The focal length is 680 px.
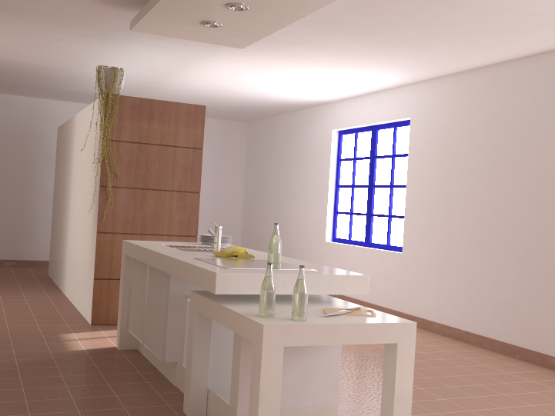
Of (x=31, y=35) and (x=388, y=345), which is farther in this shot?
(x=31, y=35)

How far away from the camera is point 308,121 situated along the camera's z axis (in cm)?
938

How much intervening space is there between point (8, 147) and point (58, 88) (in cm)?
156

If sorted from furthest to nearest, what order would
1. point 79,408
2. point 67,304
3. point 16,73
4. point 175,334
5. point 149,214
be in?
point 16,73
point 67,304
point 149,214
point 175,334
point 79,408

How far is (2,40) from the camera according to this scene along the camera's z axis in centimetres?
633

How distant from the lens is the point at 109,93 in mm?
5822

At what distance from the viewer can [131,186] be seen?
5.99 meters

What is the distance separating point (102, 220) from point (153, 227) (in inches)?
17.6

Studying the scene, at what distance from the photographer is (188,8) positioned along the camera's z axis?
4.40 m

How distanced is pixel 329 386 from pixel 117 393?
50.7 inches

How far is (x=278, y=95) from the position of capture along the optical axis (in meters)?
8.49

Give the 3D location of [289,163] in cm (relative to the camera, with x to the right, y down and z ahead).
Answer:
(18, -65, 985)

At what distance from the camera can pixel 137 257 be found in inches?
182

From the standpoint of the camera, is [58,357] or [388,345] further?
[58,357]

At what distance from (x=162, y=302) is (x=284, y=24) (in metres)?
2.03

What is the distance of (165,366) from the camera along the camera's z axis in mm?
4326

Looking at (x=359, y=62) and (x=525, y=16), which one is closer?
(x=525, y=16)

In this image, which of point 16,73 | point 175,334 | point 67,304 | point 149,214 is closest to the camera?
point 175,334

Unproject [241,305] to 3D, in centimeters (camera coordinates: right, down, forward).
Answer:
(-17, 46, 320)

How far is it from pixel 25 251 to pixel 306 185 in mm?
4283

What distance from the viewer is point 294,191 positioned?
966cm

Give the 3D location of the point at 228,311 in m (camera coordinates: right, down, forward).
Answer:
(-0.22, 0.47, 3.10)

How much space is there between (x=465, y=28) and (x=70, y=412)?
3.66m
